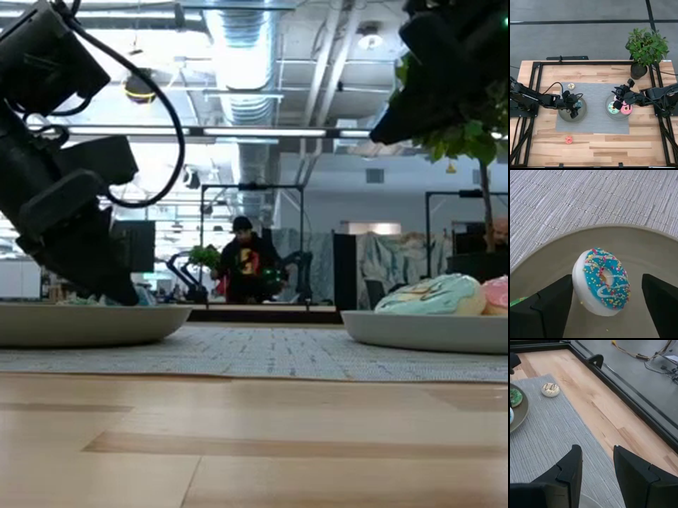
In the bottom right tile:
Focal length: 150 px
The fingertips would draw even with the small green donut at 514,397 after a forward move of 26.2 centimeters.
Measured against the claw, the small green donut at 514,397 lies left.
